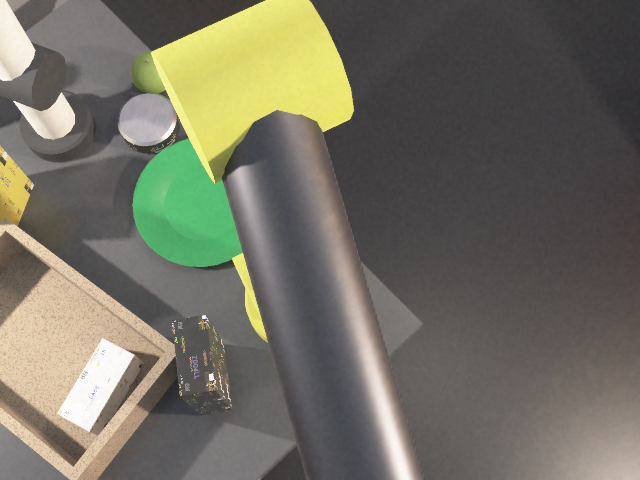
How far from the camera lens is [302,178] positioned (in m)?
0.60

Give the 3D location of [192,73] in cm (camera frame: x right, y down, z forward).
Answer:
(-8.7, -11.4, 59.1)

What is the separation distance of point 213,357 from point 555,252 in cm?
135.0

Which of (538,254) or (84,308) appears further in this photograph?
(538,254)

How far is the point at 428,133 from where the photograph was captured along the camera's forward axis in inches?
88.94

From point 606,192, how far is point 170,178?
1.35 meters

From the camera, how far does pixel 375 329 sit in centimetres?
61.1

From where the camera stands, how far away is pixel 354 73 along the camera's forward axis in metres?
2.32

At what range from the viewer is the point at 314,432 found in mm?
591

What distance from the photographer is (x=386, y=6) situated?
2.39 meters

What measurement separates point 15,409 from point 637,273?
1.55m

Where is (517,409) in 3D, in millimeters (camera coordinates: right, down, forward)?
(463, 398, 2023)

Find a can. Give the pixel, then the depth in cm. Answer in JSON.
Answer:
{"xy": [148, 123], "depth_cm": 122.4}

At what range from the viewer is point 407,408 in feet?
6.66

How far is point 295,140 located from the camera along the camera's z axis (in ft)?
1.99

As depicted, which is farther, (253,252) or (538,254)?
(538,254)

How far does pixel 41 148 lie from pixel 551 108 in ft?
4.84
